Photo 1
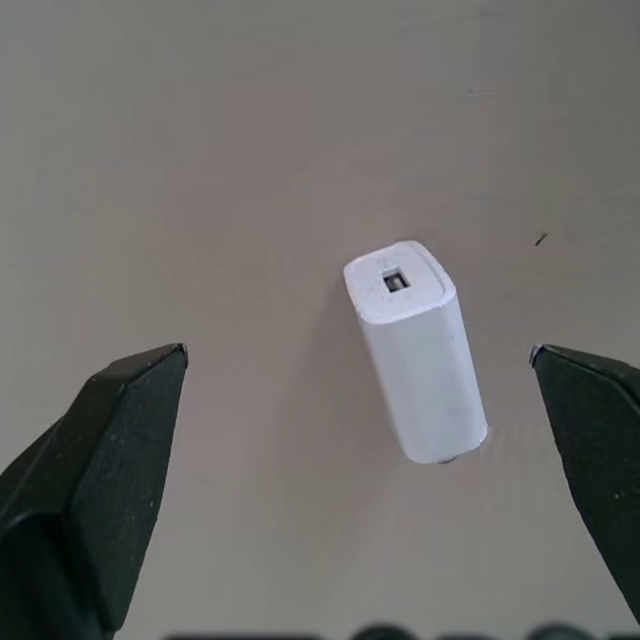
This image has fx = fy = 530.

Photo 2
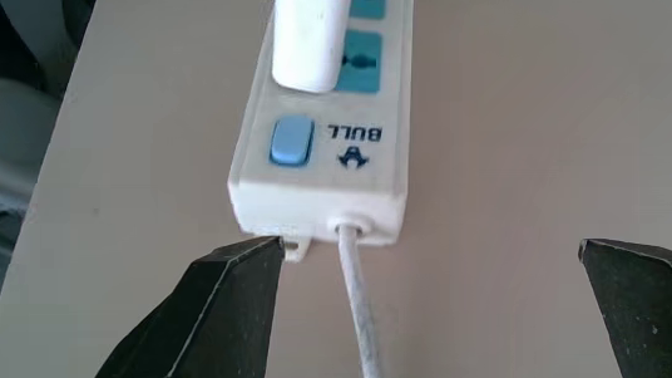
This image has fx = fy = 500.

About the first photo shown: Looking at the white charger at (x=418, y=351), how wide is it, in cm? Around 2.2 cm.
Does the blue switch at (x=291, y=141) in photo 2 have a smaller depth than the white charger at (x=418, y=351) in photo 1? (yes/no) No.
